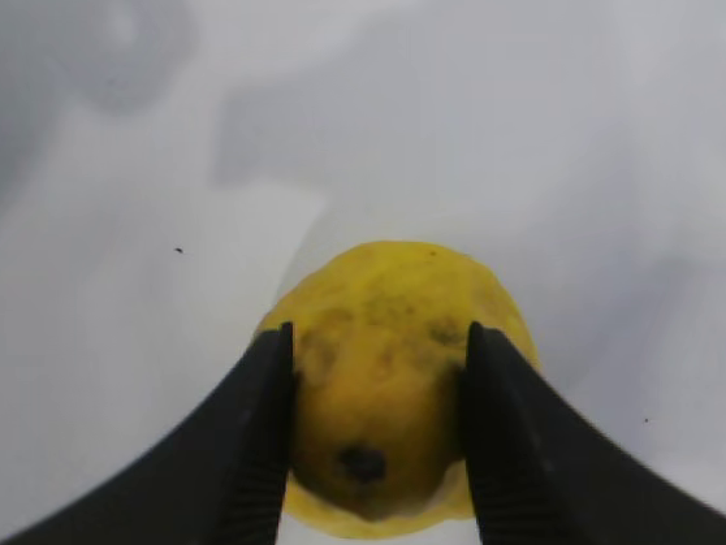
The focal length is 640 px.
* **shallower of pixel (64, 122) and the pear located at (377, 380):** the pear located at (377, 380)
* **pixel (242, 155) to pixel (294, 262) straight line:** 1.3 in
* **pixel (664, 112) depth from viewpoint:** 7.8 in
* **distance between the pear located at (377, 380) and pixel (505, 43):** 5.1 in
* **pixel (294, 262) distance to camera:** 7.1 in
